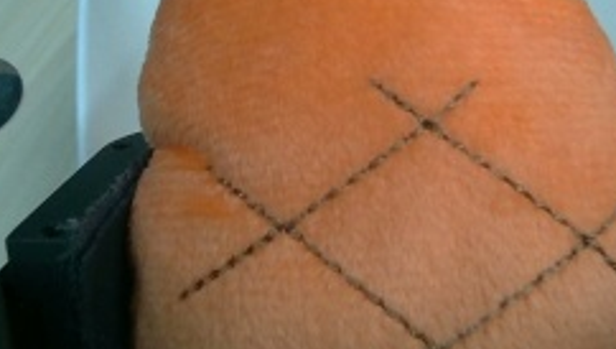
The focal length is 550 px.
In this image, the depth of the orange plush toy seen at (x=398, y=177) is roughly 6.3 centimetres.
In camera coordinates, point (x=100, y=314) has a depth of 7.0 centimetres.
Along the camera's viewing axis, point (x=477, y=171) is 6.3 centimetres out.
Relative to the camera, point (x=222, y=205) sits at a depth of 6.7 centimetres.
